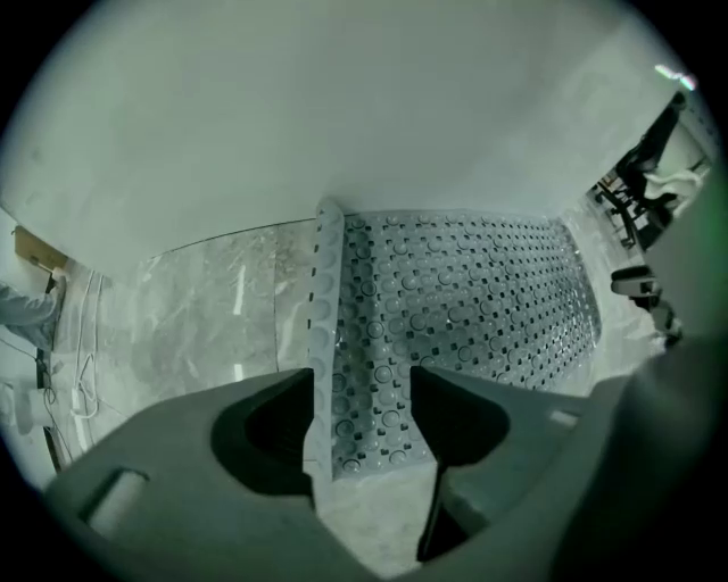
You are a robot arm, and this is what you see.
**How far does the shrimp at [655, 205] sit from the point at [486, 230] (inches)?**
not found

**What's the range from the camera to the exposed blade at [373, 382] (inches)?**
not in frame

**Tell me how far into the scene the mat at [375, 342] sits, measured from the camera. Measure in inches.**
about 7.9in

